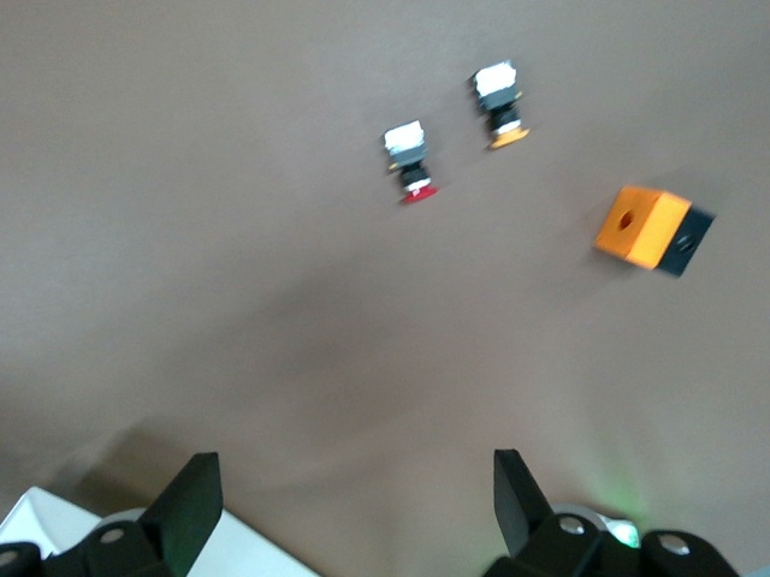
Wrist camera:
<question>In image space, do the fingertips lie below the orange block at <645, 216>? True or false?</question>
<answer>True.</answer>
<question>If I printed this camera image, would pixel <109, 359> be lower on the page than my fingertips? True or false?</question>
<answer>False.</answer>
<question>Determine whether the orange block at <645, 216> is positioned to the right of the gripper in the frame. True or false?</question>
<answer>True</answer>
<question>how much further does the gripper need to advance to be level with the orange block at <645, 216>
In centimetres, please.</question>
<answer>31.5 cm along the approach axis.</answer>
